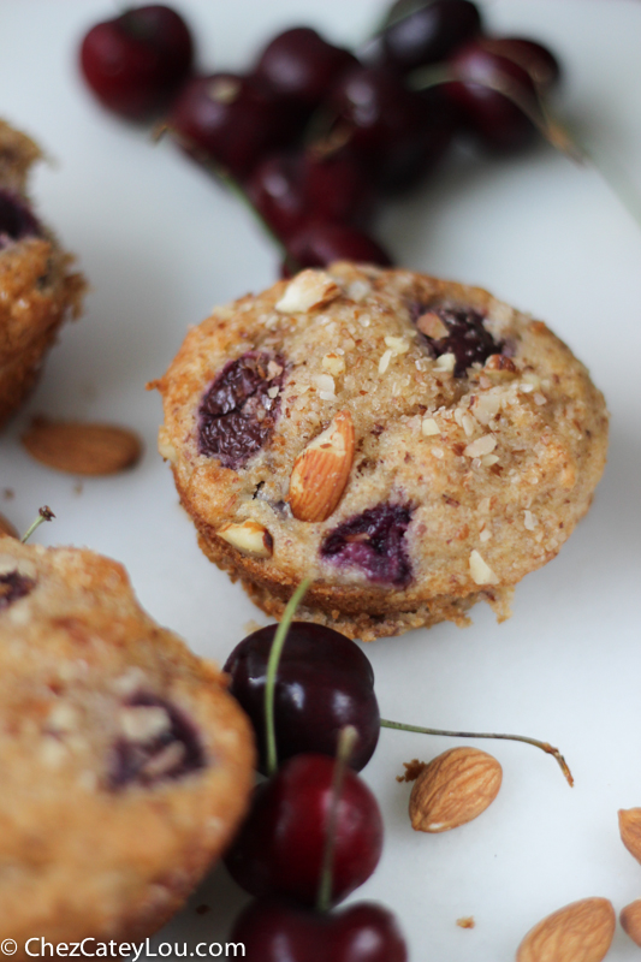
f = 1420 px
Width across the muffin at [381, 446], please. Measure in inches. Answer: roughly 2.9 inches
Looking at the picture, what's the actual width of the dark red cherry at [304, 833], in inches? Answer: Around 0.9 inches, I'd say.
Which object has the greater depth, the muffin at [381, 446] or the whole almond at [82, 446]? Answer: The farther one is the whole almond.
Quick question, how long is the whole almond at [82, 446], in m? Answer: I'd say 0.023 meters.
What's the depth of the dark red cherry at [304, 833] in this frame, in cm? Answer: The dark red cherry at [304, 833] sits about 19.6 centimeters away.
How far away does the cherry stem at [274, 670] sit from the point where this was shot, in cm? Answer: The cherry stem at [274, 670] sits about 20.5 centimeters away.
